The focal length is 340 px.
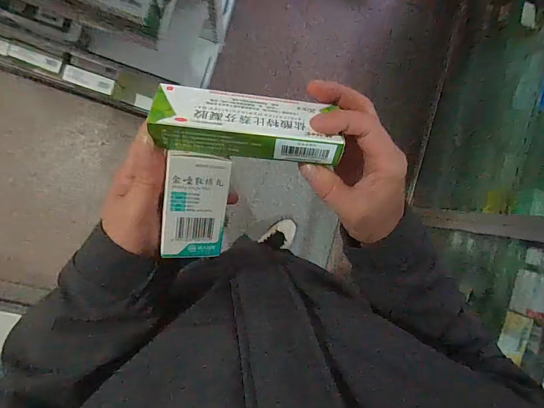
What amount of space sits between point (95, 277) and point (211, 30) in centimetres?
107.7

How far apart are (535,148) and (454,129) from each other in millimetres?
438

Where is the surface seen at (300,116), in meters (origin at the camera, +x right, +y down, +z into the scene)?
(0.022, -0.067, 0.263)

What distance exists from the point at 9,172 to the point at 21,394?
130.3 centimetres

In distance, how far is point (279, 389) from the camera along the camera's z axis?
0.689 feet

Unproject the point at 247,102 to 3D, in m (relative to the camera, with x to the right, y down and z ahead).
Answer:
(-0.018, -0.077, 0.264)

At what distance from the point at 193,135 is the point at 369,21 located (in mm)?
1712

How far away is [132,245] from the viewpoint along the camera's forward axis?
10.66 inches

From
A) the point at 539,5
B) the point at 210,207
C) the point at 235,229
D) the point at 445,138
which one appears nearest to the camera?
the point at 210,207

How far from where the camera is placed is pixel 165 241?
27.6 centimetres

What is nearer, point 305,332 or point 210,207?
point 305,332

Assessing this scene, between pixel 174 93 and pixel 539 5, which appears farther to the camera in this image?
pixel 539 5

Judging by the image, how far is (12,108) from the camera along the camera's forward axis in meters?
1.258

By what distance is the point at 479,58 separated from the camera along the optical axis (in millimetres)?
1392

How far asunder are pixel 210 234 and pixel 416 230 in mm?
1024

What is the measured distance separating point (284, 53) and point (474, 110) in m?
0.833

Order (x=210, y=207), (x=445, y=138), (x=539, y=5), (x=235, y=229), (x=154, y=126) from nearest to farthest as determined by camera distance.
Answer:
1. (x=154, y=126)
2. (x=210, y=207)
3. (x=235, y=229)
4. (x=539, y=5)
5. (x=445, y=138)

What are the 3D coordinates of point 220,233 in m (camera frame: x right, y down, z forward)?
(-0.041, 0.024, 0.288)

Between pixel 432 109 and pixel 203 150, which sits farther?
pixel 432 109

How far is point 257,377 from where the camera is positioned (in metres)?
0.220

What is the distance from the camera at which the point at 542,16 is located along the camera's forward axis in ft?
3.692

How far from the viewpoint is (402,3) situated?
1619 millimetres

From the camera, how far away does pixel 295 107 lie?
10.58 inches
